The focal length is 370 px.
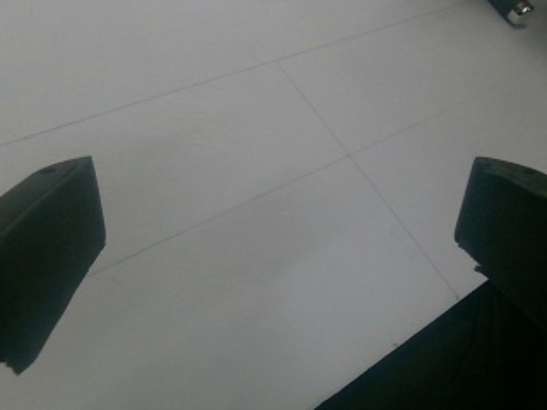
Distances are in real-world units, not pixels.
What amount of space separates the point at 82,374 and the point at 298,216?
0.438ft

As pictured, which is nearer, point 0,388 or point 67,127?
point 0,388

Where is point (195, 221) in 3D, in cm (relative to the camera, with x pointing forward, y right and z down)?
(20.3, -4.3, 0.9)

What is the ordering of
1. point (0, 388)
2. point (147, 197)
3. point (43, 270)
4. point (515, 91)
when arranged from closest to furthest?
1. point (43, 270)
2. point (0, 388)
3. point (147, 197)
4. point (515, 91)

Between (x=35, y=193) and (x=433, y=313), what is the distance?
20.3 centimetres

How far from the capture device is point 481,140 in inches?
10.89

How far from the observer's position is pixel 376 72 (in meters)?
0.29

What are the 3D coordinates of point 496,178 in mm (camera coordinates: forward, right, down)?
(84, 49, -6)

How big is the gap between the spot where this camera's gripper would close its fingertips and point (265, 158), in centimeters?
12.7

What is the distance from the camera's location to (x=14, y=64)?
0.741 feet

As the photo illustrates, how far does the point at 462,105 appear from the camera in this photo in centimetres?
29.0

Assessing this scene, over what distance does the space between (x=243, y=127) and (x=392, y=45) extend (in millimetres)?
156

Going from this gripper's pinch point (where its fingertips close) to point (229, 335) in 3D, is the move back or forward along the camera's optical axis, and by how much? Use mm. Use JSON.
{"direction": "forward", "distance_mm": 72}

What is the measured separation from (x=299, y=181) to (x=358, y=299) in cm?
7.6

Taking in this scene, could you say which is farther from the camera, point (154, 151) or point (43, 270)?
point (154, 151)

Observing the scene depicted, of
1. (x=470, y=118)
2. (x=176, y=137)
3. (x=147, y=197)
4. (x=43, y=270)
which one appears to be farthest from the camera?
(x=470, y=118)

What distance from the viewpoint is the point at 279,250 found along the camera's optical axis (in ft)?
0.68

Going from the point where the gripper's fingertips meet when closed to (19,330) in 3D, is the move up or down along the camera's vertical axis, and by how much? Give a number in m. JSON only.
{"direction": "down", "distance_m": 0.026}

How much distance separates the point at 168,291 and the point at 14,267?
130 mm

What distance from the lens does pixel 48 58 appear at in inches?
9.18

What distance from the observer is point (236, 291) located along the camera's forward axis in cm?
19.0

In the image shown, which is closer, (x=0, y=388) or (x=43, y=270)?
(x=43, y=270)

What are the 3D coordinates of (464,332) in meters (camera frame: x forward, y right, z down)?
(0.207, 0.104, 0.070)

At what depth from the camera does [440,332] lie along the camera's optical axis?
0.670ft

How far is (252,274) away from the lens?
0.20 m

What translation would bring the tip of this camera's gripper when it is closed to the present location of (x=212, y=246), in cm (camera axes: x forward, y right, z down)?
(9.1, -3.3, 2.7)

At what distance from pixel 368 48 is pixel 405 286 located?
0.629 feet
